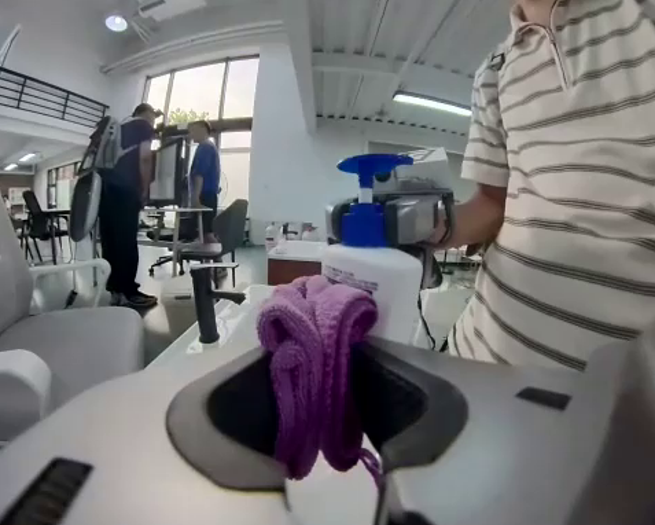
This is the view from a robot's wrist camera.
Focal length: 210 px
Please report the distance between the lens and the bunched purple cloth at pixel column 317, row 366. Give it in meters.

The camera is 0.08 m from the bunched purple cloth at pixel column 317, row 366.

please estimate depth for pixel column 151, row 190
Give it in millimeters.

Close to 1152 mm.

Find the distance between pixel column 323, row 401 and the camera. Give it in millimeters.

I'd estimate 82 mm.

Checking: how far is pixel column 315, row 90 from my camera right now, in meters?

Pixel column 315, row 90 sits about 2.35 m away.

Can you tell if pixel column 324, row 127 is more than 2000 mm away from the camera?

Yes.

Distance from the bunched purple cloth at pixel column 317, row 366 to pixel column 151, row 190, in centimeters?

I get 176 cm.

